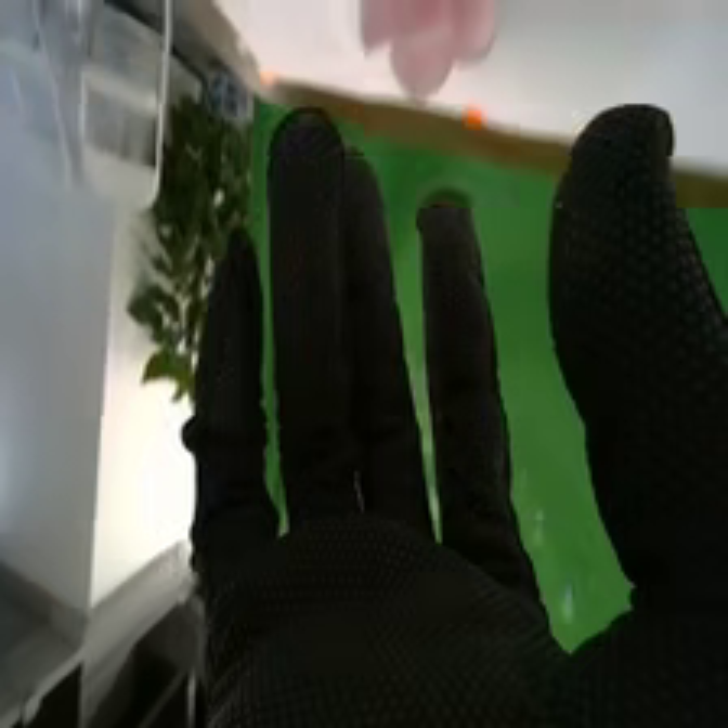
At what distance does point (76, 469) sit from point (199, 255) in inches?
45.40

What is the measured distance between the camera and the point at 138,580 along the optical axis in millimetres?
2847

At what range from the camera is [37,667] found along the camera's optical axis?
7.628ft

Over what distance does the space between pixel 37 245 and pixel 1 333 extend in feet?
1.449

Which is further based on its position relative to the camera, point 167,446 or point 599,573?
point 167,446

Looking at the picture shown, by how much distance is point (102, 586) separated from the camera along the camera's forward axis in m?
2.588

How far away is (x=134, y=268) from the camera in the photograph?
2.450m

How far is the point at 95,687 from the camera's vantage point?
2.584m

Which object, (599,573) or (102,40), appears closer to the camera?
(599,573)

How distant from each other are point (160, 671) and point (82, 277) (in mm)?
1658

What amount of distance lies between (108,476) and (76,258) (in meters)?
0.841

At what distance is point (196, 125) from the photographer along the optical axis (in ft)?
8.001

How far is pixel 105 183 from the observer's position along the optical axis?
2.223 metres

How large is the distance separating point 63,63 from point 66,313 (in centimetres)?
86.7

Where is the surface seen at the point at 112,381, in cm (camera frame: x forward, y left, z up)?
(243.1, 170.5, -7.7)

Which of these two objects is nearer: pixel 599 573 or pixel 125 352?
pixel 599 573

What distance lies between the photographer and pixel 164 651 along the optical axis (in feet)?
8.944

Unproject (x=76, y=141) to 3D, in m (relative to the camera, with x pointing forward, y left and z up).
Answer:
(2.197, 1.759, 0.748)

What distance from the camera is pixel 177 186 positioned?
96.69 inches

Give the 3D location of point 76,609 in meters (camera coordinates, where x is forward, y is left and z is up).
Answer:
(2.500, 2.002, -0.959)

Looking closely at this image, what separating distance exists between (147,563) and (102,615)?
0.373 m
